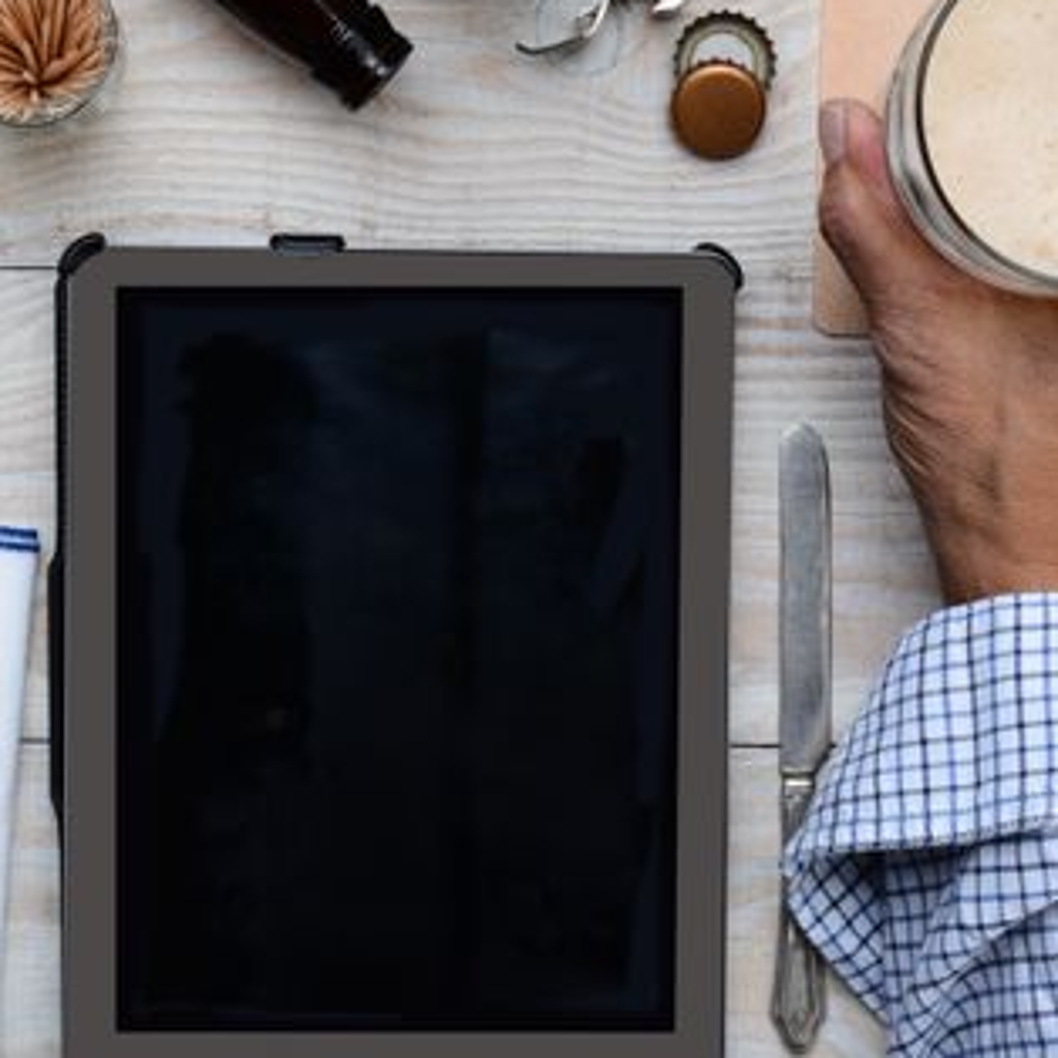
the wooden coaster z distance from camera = 782 millimetres.
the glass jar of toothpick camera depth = 766 millimetres.
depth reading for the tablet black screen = 770 millimetres.
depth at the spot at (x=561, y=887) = 769 millimetres.
